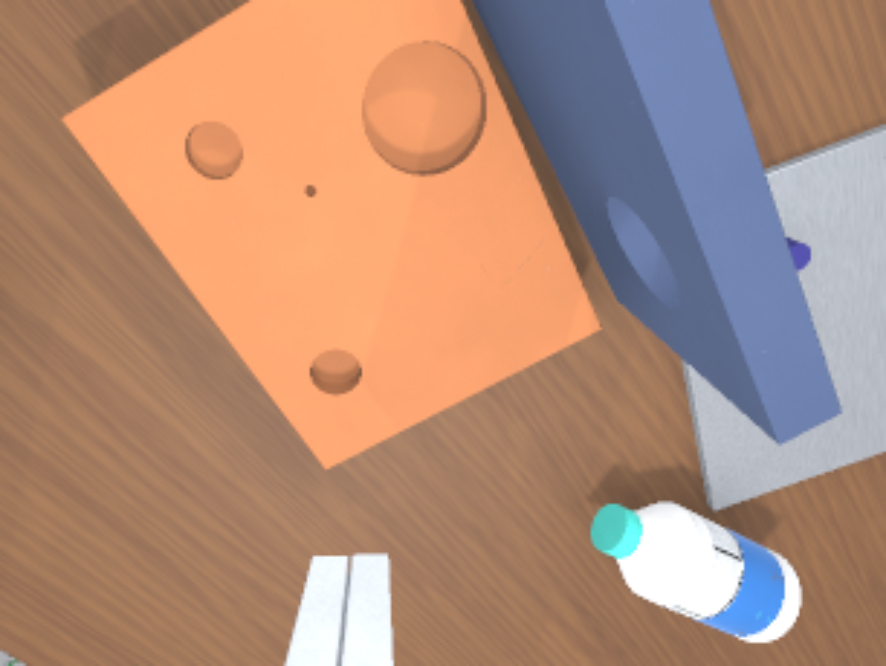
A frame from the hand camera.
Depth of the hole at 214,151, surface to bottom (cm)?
0.8
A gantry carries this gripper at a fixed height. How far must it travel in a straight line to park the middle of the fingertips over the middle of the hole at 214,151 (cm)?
7.9
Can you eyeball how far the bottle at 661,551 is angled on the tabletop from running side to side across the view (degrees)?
32
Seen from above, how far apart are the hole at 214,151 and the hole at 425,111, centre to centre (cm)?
8.8
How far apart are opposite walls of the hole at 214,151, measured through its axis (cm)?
2.3
